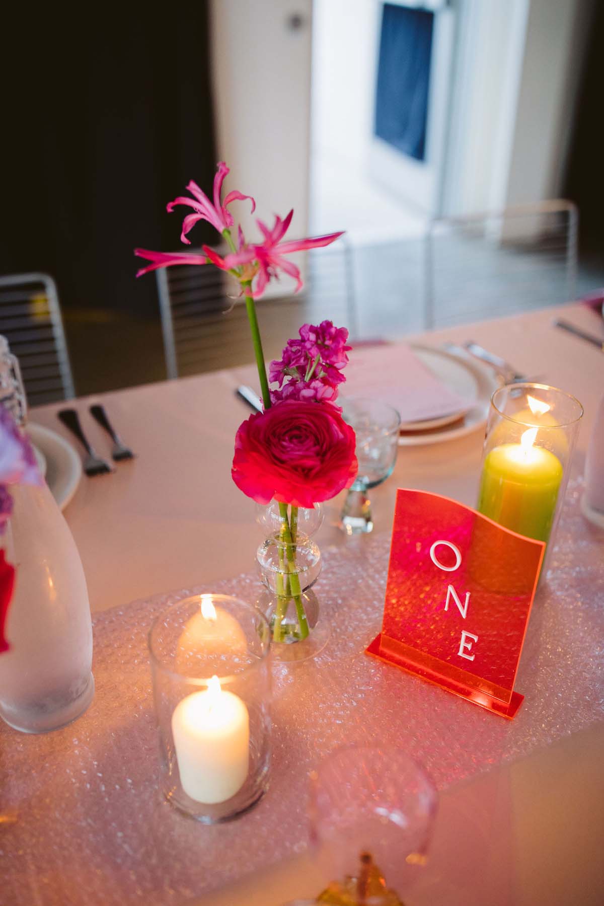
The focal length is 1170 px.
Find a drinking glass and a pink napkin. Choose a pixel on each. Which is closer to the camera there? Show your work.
Drinking glass: pixel (369, 457), depth ≈ 109.3 cm
Pink napkin: pixel (401, 383), depth ≈ 127.4 cm
Comparison: 109.3 < 127.4
Answer: drinking glass
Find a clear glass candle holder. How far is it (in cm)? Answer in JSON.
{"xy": [212, 705], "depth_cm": 78.3}
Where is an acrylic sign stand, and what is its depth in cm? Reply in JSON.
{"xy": [457, 600], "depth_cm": 87.0}
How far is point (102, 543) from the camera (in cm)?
104.1
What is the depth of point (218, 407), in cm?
126.8
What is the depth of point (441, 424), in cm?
121.1
